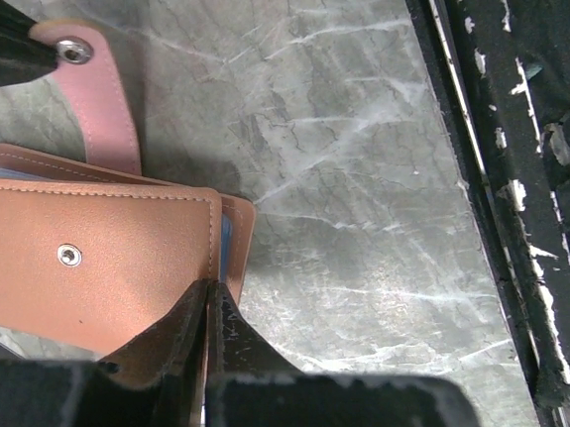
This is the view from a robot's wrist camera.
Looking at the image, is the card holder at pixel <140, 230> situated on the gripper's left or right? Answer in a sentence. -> For alignment with the card holder at pixel <140, 230>, the direction of travel is left.
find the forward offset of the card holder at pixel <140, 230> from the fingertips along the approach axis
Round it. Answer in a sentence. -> To be level with the card holder at pixel <140, 230>, the gripper must still advance 0.01 metres.
